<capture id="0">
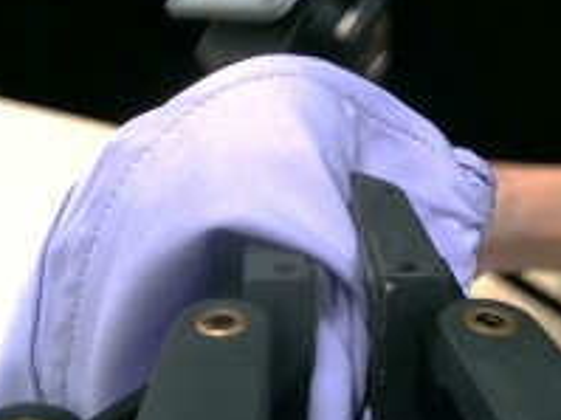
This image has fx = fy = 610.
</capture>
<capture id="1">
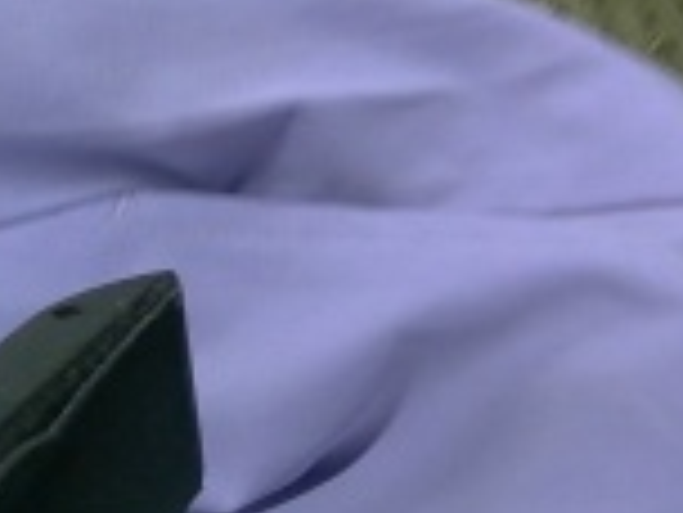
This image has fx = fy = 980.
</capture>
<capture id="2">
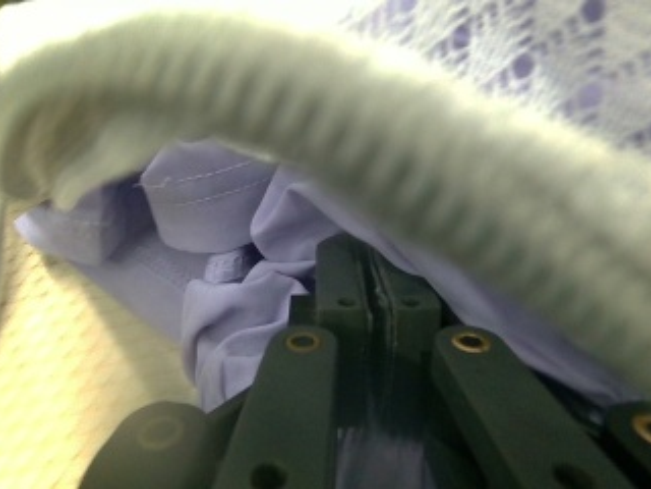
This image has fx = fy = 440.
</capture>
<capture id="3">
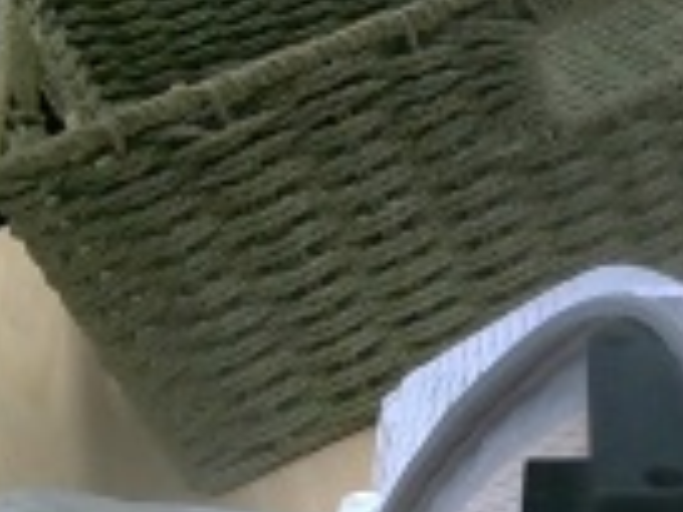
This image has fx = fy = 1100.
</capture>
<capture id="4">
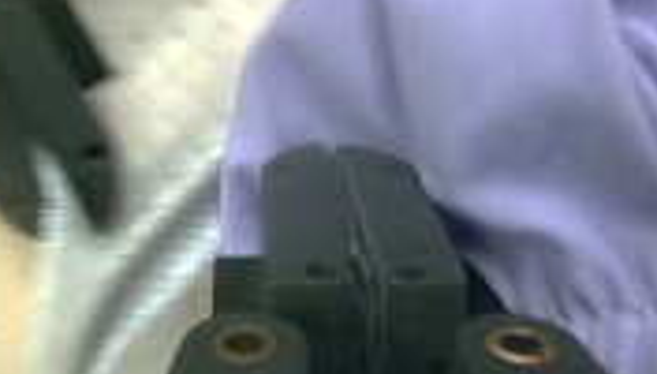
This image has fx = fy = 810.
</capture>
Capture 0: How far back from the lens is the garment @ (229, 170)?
98 mm, roughly.
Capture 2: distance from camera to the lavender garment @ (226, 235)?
It's roughly 123 mm from the lens.
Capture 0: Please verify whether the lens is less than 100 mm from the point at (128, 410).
yep
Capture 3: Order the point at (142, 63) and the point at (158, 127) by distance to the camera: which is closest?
That's the point at (158, 127).
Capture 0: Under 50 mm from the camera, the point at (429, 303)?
nope
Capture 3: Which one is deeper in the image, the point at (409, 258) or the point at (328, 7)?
The point at (328, 7) is the farther one.
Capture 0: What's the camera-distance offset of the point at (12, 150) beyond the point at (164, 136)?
The point at (12, 150) is 418 mm farther back.
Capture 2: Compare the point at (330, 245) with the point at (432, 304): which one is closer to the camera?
Going with the point at (432, 304).
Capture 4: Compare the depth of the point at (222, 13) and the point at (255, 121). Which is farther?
It's the point at (222, 13).
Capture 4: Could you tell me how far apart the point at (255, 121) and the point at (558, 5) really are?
Estimated: 38 mm.
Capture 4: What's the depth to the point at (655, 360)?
Somewhere near 85 mm.
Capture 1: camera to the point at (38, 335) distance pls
It's about 85 mm away.
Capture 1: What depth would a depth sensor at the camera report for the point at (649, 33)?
That's 240 mm.
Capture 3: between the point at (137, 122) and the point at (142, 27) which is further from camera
It's the point at (142, 27).
